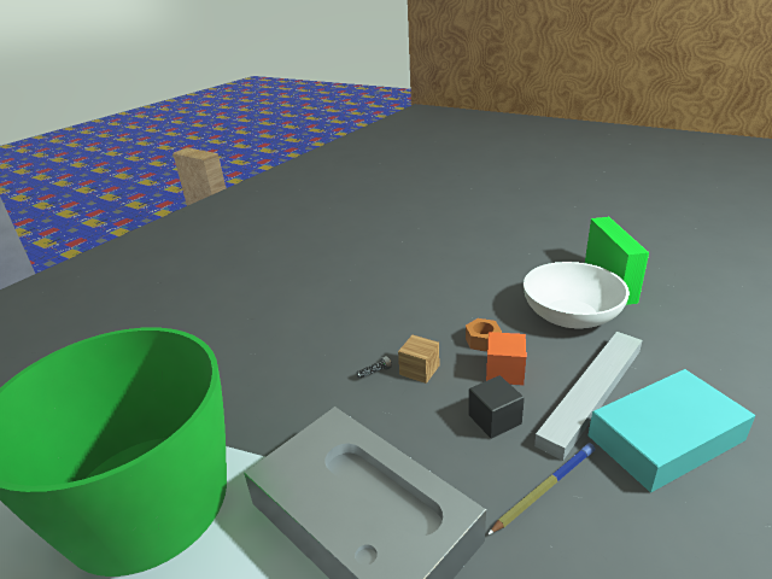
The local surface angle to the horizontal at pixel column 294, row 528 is 89 degrees.
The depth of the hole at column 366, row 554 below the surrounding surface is 0.4 centimetres.
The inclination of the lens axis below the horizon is 32 degrees.
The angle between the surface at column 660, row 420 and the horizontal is 0 degrees.
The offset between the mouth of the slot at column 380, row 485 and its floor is 1.0 centimetres.
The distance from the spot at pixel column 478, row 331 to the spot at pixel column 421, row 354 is 9.0 centimetres.
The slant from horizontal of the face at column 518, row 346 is 0 degrees.
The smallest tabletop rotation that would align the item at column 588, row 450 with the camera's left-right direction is 38 degrees.
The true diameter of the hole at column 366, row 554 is 1.4 centimetres.
